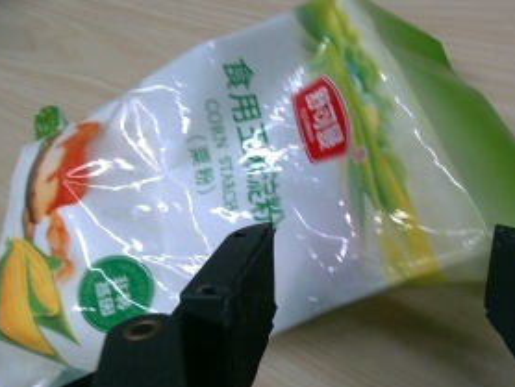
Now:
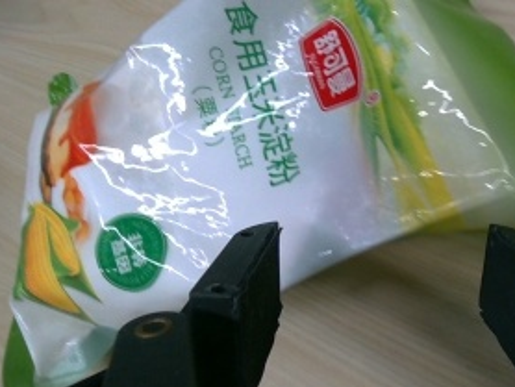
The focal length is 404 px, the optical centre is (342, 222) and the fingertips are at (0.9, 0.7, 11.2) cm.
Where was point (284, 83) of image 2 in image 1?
[275, 135]
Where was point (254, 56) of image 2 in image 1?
[248, 109]
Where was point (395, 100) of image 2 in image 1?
[381, 159]
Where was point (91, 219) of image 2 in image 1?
[76, 259]
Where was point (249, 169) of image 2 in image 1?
[235, 213]
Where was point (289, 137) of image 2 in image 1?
[276, 184]
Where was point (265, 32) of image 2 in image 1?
[260, 87]
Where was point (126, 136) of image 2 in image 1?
[118, 178]
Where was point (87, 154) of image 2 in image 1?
[77, 194]
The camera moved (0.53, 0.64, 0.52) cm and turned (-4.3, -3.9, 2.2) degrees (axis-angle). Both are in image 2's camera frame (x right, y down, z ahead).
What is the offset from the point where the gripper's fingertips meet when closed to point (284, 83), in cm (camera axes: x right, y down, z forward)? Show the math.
Same point in image 1: (275, 135)
Lens distortion: small
With the camera's turn undone = (275, 135) rotated by (4.3, 3.9, -2.2) degrees = (298, 106)
Disparity in y = 106 − 83 = 23 px
Pixels from centre = 106 − 222 = -116 px
Depth = (focal length × move down − pixels from centre × move ahead) / disparity = (404 × 0.64 − (-116) × 0.52) / 23 = (258.56 − (-60.32)) / 23 = 318.88 / 23 = 13.9 cm
Right of the camera = (x − centre x) × depth / focal length = (284 − 342) × 13.9 / 404 = -2.0 cm
Down from the camera = (y − centre y) × depth / focal length = (83 − 222) × 13.9 / 404 = -4.8 cm
From the fingertips = (right, down, depth) − fingertips = (-2.0, -4.8, 13.9) − (0.9, 0.7, 11.2) = (-2.9, -5.5, 2.7) cm
Would closing now pinch that exact spot? no
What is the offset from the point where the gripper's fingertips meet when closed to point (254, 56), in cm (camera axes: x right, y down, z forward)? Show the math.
Same point in image 1: (248, 109)
Lens distortion: small
With the camera's turn undone = (248, 109) rotated by (4.3, 3.9, -2.2) degrees = (270, 81)
Disparity in y = 81 − 56 = 25 px
Pixels from centre = 81 − 222 = -141 px
Depth = (focal length × move down − pixels from centre × move ahead) / disparity = (404 × 0.64 − (-141) × 0.52) / 25 = (258.56 − (-73.32)) / 25 = 331.88 / 25 = 13.3 cm
Right of the camera = (x − centre x) × depth / focal length = (254 − 342) × 13.3 / 404 = -2.9 cm
Down from the camera = (y − centre y) × depth / focal length = (56 − 222) × 13.3 / 404 = -5.5 cm
From the fingertips = (right, down, depth) − fingertips = (-2.9, -5.5, 13.3) − (0.9, 0.7, 11.2) = (-3.8, -6.2, 2.1) cm
Would closing now pinch that exact spot? no
